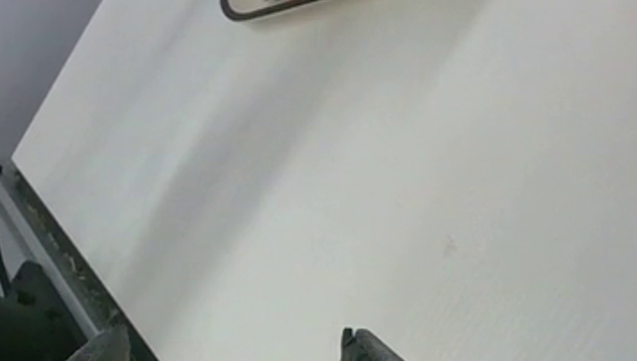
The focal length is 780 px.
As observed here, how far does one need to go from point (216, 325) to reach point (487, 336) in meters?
0.165

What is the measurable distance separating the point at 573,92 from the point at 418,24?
105 millimetres

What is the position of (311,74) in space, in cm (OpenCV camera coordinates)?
(-0.5, -5.9, 45.1)

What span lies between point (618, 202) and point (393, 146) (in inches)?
4.61

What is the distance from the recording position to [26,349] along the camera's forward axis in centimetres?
47.3

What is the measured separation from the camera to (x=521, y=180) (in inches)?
12.85

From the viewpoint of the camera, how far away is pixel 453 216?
13.44 inches

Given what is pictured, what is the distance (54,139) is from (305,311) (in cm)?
38.0

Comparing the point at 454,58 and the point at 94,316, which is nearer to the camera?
the point at 454,58

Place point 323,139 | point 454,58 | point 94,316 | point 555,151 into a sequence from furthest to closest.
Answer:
1. point 94,316
2. point 323,139
3. point 454,58
4. point 555,151

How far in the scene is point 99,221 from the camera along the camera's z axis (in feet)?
1.802

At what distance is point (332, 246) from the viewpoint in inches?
14.96

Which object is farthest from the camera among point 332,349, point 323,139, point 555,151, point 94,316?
point 94,316

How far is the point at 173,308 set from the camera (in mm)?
446

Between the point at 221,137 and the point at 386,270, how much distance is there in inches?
6.93

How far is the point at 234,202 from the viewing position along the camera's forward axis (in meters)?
0.450

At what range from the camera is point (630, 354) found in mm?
266

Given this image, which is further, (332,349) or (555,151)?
(332,349)

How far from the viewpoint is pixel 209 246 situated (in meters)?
0.447

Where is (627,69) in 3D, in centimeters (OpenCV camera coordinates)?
(11.8, -4.2, 31.6)

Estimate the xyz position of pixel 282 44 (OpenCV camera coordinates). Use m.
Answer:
(-0.023, -0.082, 0.484)

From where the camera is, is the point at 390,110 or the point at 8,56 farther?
the point at 8,56
